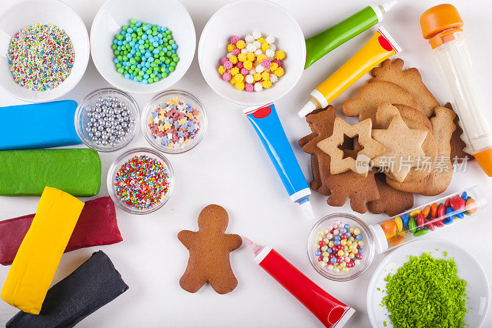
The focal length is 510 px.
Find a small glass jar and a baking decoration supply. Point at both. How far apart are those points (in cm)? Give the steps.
Small glass jar: pixel (332, 236), depth: about 46.1 cm
Baking decoration supply: pixel (77, 295), depth: about 43.1 cm
Gap across the image: about 22.4 cm
Depth gap = 46.1 - 43.1 = 3.0 cm
Distance = sqrt(gap across the image^2 + depth gap^2) = sqrt(22.4^2 + 3.0^2) = 22.6 cm
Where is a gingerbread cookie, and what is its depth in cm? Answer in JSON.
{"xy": [210, 252], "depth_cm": 45.5}
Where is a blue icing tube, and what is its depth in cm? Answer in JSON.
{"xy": [281, 153], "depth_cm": 45.9}
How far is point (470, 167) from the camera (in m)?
0.474
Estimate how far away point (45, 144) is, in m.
0.448
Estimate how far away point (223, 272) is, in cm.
45.4
